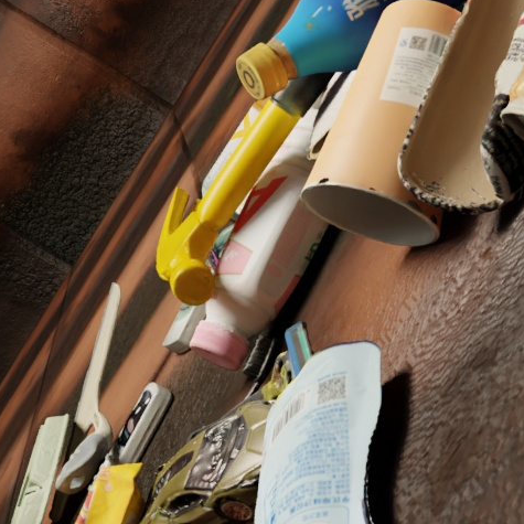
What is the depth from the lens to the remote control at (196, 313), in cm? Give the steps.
Opposite edges: (231, 221), (172, 352)
Actual size across the line of sight ≈ 14.0 cm
Size in the image = √((231 - 172)² + (352 - 221)²) = 144 px
Focal length ≈ 1010 px
Distance = focal length × actual size / size in the image = 1010 × 14.0 / 144 = 98.2 cm
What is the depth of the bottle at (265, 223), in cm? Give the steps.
Opposite edges: (316, 111), (196, 353)
Actual size across the line of sight ≈ 19.8 cm
Size in the image = √((316 - 196)² + (353 - 111)²) = 270 px
Distance = focal length × actual size / size in the image = 1010 × 19.8 / 270 = 74.1 cm
